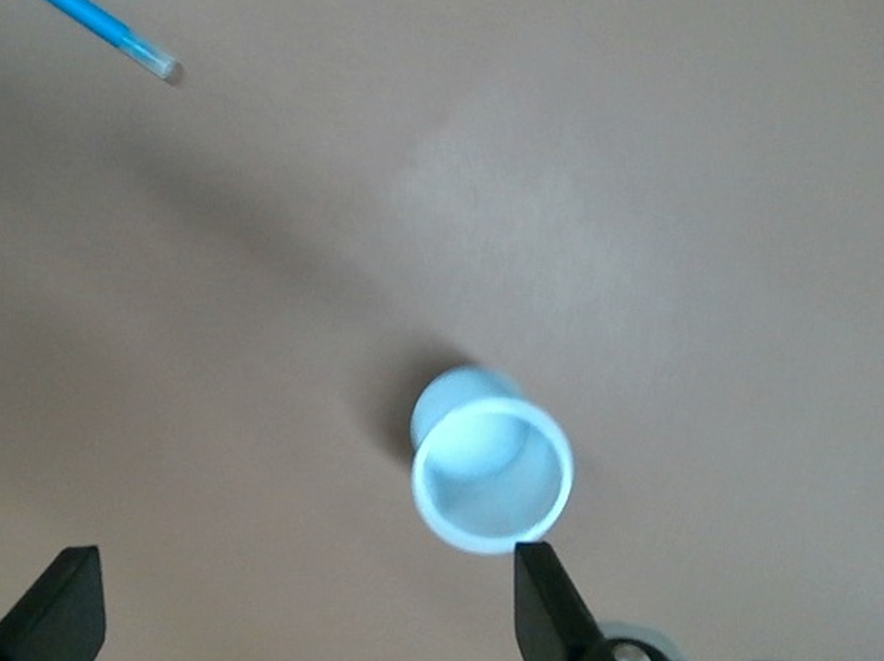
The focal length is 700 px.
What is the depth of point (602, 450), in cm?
49.1
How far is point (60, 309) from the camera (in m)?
0.495
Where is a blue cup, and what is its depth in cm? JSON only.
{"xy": [492, 470], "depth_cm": 48.8}
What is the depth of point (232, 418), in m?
0.501
